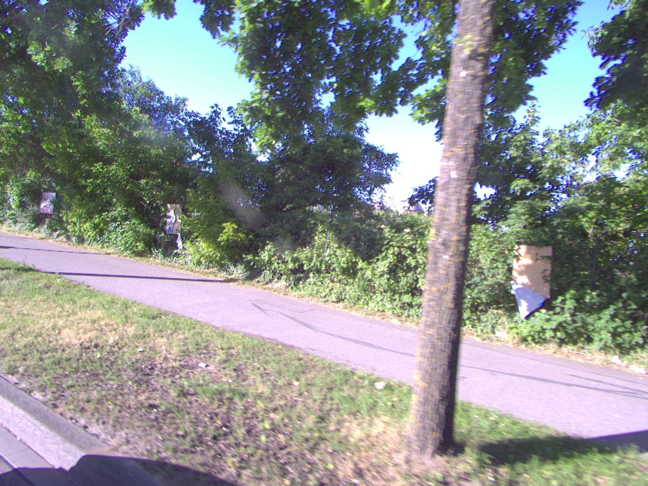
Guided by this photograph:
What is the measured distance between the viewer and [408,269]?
826cm

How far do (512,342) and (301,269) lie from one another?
5.14m

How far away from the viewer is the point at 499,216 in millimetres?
9148

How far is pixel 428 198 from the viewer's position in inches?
380

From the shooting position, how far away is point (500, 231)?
8.41 m

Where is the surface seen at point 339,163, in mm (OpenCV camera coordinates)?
(451, -2109, 11152)

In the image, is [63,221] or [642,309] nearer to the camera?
[642,309]

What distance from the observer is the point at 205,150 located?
12236 millimetres

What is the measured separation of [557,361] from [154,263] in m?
10.4

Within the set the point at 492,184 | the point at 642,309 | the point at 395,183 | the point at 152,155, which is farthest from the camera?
the point at 152,155

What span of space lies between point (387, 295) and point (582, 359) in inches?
139

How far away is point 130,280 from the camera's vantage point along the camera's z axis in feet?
29.2

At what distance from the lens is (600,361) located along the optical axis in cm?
606

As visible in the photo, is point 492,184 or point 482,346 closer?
point 482,346

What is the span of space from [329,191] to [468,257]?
378 inches

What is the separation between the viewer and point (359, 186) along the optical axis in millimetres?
11277

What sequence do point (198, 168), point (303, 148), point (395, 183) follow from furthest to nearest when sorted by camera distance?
point (198, 168) → point (395, 183) → point (303, 148)

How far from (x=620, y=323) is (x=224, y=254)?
8.49 metres

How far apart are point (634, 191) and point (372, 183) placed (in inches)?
230

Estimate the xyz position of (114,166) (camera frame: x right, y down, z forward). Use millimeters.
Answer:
(-7049, -2482, 13645)

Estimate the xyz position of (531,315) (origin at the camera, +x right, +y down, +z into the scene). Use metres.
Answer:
(3.65, 1.23, 6.92)

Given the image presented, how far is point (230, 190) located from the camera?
11.2 meters

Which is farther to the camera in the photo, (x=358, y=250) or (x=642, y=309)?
(x=358, y=250)
